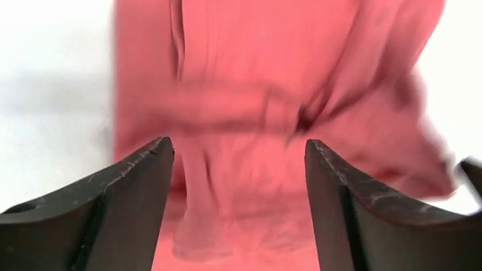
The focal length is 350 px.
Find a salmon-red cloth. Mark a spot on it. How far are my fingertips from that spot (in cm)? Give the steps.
Where the fingertips would meet: pixel (237, 146), depth ≈ 14.9 cm
Salmon-red cloth: pixel (279, 10), depth ≈ 24.7 cm
Forward = object depth - fingertip depth = 24.7 - 14.9 = 9.8 cm
Right of the fingertips ≈ 2.6 cm
Down from the fingertips ≈ -8.5 cm
Straight-line distance = √(forward² + right² + down²) = √(9.8² + 2.6² + (-8.5)²) = 13.2 cm
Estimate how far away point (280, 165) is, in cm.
23.0
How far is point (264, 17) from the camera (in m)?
0.244
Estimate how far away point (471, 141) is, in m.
0.321
